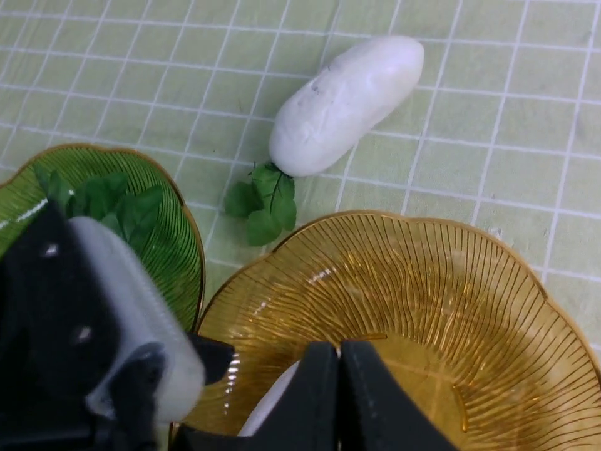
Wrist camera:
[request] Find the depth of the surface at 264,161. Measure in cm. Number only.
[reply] 45.2
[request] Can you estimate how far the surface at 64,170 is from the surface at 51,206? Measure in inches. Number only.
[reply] 11.1
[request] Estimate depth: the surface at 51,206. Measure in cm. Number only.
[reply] 20.5
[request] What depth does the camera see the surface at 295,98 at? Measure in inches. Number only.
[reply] 15.7
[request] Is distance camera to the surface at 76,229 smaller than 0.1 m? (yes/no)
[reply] no
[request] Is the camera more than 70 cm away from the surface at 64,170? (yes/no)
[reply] no
